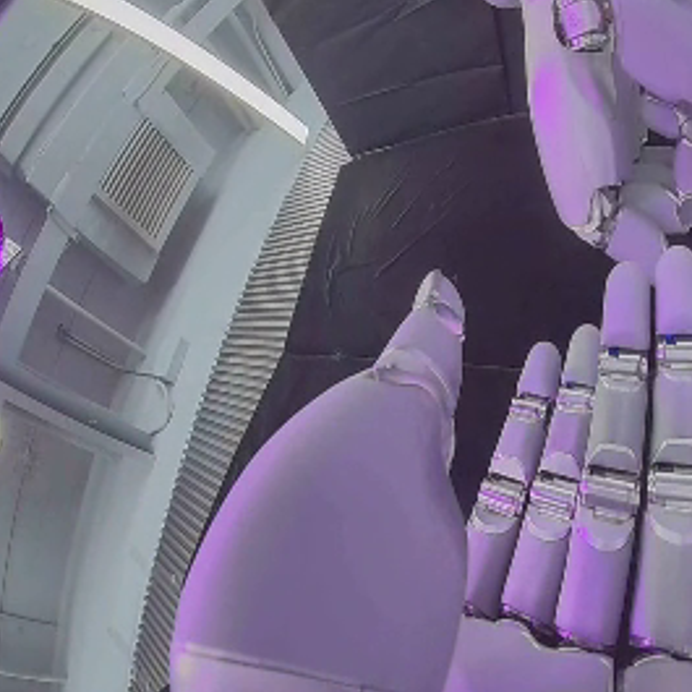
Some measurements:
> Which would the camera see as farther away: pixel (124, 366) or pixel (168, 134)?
pixel (124, 366)
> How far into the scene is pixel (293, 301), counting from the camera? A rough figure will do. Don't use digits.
one hundred thirty-four centimetres
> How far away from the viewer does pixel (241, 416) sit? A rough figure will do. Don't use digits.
one hundred thirty-one centimetres
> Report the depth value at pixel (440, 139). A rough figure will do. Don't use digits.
one hundred sixteen centimetres
